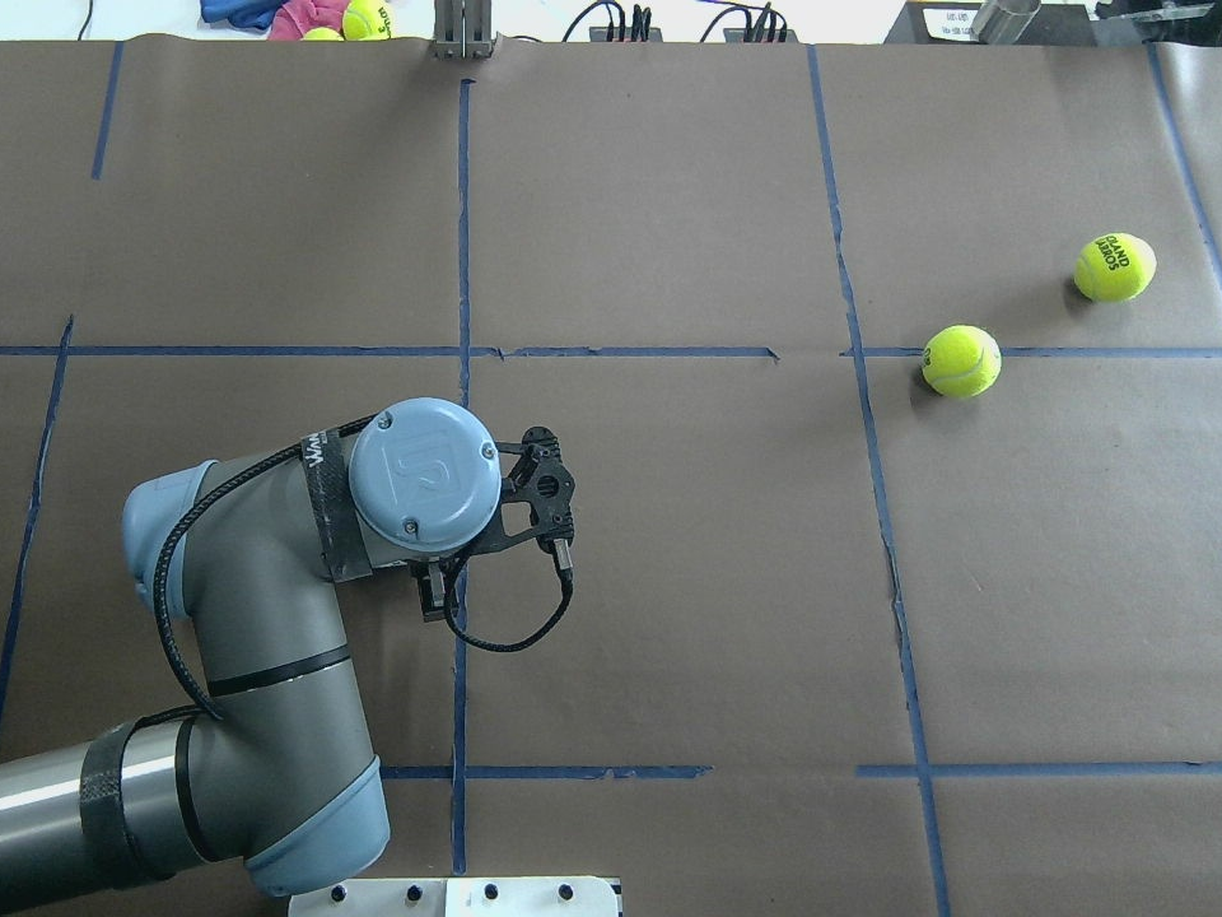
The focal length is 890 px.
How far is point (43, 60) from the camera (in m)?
1.024
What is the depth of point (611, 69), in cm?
102.7
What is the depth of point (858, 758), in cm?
76.3
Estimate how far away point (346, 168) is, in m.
0.976
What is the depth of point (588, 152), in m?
0.984
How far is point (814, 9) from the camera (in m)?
1.202
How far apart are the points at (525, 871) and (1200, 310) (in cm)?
88.9
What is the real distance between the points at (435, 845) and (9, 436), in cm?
55.2
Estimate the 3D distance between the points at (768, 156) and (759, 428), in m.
0.330
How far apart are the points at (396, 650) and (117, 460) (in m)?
0.326
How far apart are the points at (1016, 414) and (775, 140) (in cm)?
38.6
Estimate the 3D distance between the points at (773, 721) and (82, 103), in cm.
97.0
